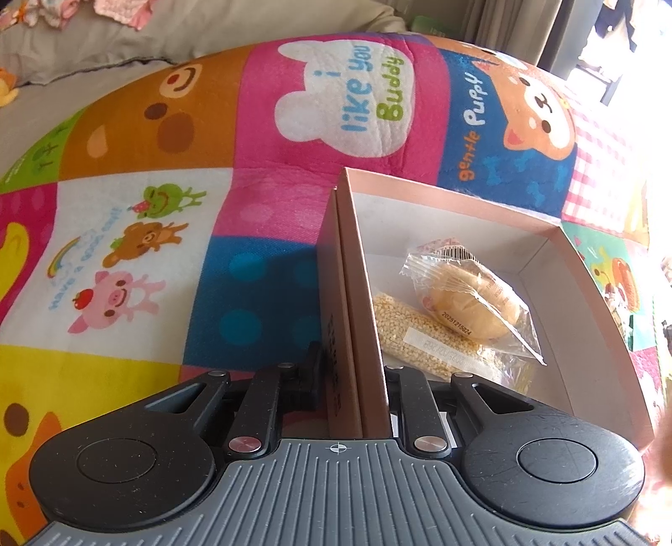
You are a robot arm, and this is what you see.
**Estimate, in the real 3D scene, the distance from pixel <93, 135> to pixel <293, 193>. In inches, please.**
8.7

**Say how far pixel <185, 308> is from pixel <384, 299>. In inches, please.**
4.5

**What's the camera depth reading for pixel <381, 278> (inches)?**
7.8

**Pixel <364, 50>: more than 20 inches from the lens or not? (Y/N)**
N

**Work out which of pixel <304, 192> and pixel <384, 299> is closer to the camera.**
pixel <384, 299>

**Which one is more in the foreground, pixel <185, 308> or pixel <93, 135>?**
pixel <185, 308>

